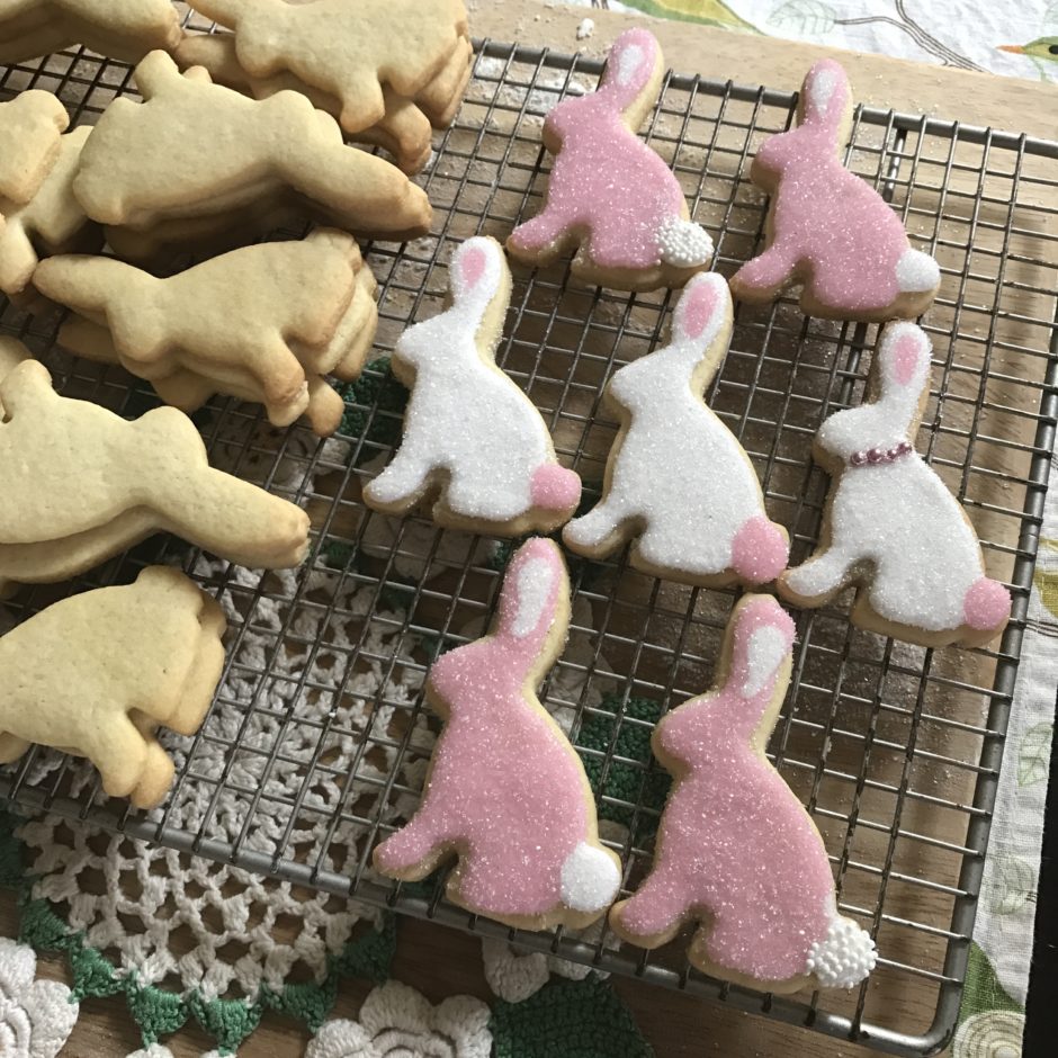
distance camera to the cookie stack near (230,323): 45.0 cm
the white iced bunny cookie near (896,519) depth: 43.0 cm
relative depth the spot at (110,242) wrt the pink iced bunny cookie near (742,832): 7.4 cm
